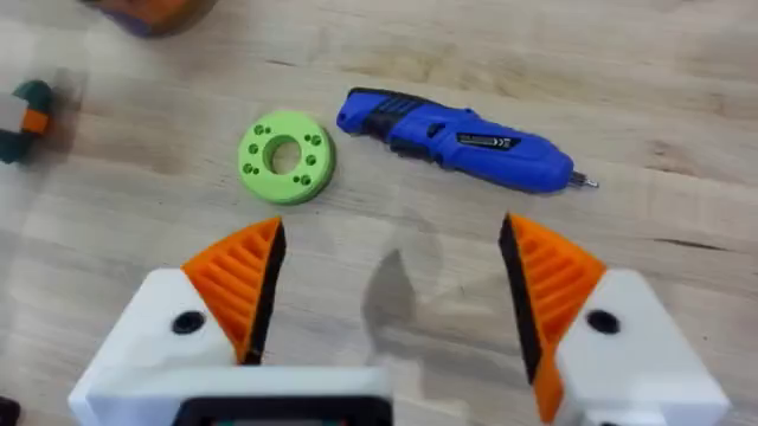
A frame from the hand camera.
Would you say the green disc at x=286, y=126 is wider than 4.8 centimeters?
(A) Yes (B) No
(A)

I need the width of the blue screwdriver at x=441, y=134.
(A) 3.0 centimeters (B) 4.8 centimeters
(B)

how big is the blue screwdriver at x=441, y=134 lengthwise
(A) 36.2 centimeters (B) 99.0 centimeters (C) 21.9 centimeters (D) 59.9 centimeters
(C)

Could you work out the distance between the green disc at x=286, y=126 and the blue screwdriver at x=441, y=134?
(A) 9.3 centimeters (B) 23.2 centimeters (C) 14.6 centimeters
(C)

